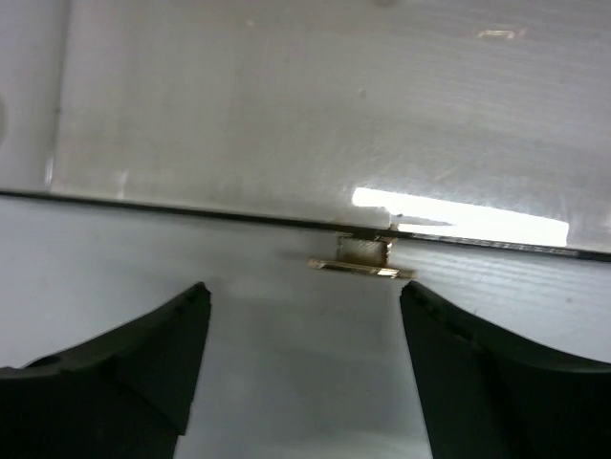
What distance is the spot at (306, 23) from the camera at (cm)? 18.0 cm
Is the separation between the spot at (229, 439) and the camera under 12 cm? no
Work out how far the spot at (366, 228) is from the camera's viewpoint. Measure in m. 0.172 m
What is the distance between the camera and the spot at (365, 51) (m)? 0.176 m
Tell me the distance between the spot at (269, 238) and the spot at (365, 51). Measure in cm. 9.9 cm
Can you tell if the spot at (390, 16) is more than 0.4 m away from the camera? no
